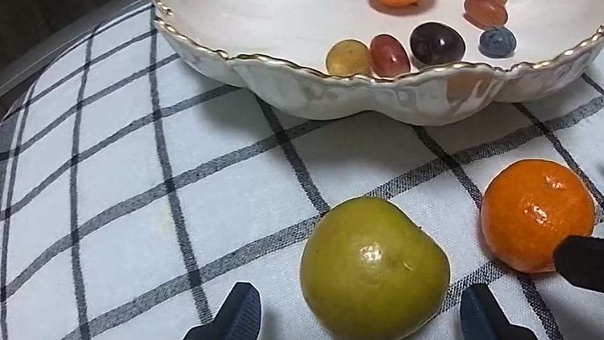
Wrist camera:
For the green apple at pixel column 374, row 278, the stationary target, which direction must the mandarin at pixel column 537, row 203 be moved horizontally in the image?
left
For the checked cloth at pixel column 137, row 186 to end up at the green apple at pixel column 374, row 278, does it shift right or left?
right
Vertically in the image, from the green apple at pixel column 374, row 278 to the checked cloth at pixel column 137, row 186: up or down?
up
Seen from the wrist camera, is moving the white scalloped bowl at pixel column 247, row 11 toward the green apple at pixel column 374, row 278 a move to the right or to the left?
right
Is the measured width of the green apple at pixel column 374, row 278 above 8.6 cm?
No.
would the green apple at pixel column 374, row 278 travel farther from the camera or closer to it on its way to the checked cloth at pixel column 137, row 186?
farther
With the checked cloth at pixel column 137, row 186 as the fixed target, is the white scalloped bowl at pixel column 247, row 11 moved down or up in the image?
down
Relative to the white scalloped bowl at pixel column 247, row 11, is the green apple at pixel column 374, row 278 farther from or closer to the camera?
closer
